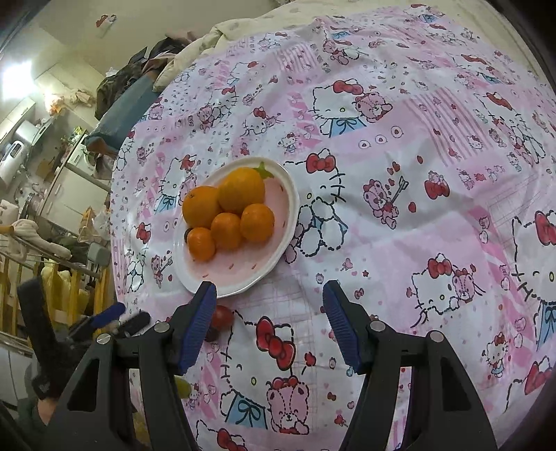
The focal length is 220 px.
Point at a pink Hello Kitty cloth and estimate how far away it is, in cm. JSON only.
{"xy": [414, 139], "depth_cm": 18.0}
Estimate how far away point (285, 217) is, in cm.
24.2
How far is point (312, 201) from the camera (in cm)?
22.7
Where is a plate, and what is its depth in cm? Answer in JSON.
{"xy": [234, 271], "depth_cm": 25.2}
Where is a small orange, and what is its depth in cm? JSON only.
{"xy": [257, 218], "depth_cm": 22.6}
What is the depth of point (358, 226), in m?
0.20
